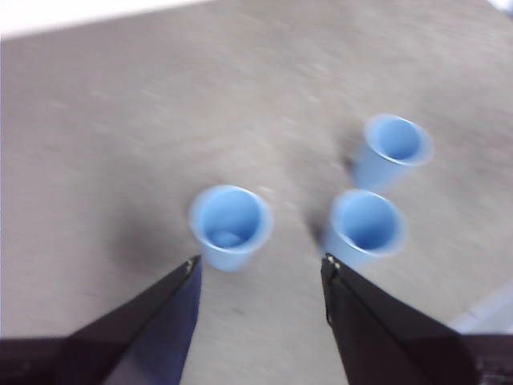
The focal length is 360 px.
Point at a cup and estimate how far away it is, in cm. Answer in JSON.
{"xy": [397, 146], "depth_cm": 57.6}
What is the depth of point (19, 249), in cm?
47.4
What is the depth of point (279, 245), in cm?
52.1
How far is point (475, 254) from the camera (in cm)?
55.4
